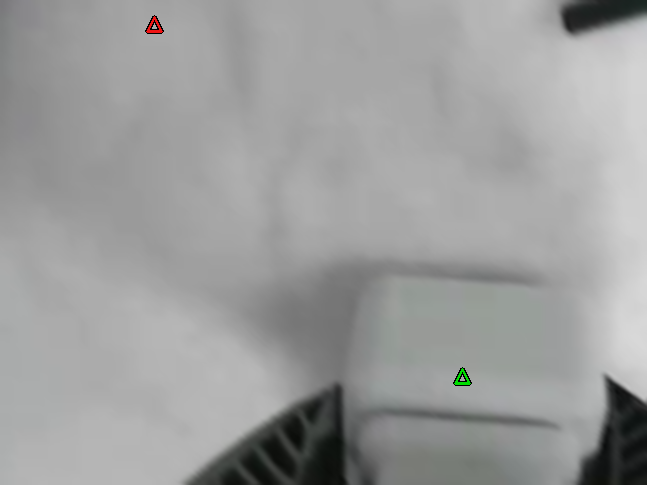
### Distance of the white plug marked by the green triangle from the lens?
I'd say 4.2 inches.

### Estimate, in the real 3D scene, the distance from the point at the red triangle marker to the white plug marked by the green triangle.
Looks like 2.3 inches.

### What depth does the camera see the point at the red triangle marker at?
The camera is 4.6 inches from the point at the red triangle marker.

